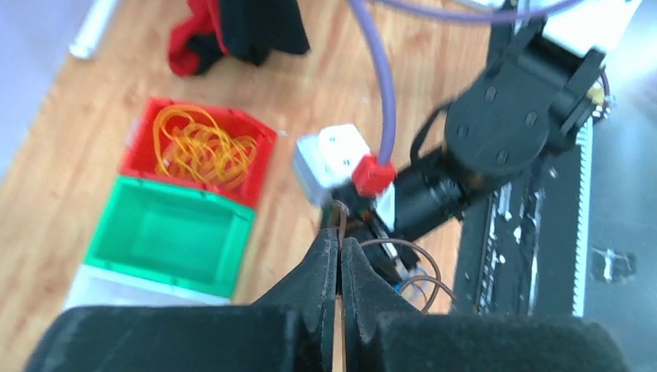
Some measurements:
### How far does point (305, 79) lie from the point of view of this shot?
658 millimeters

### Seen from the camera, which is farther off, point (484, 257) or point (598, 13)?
point (484, 257)

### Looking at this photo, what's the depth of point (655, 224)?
535 millimeters

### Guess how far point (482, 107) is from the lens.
237 millimeters

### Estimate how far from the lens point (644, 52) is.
625 millimeters

